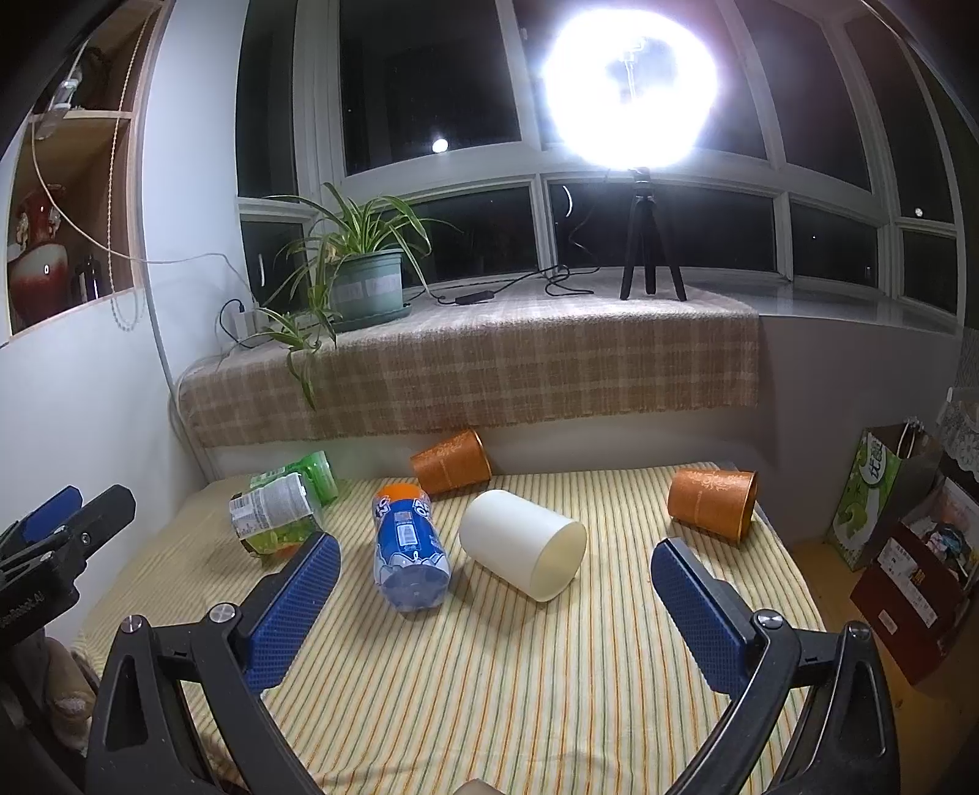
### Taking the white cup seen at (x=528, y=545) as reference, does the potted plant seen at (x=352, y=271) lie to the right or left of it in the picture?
Left

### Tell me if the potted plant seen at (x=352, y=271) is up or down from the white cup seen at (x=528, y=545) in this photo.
Up

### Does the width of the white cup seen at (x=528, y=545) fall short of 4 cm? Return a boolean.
False

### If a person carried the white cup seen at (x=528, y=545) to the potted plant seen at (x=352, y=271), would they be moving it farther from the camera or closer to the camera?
Farther

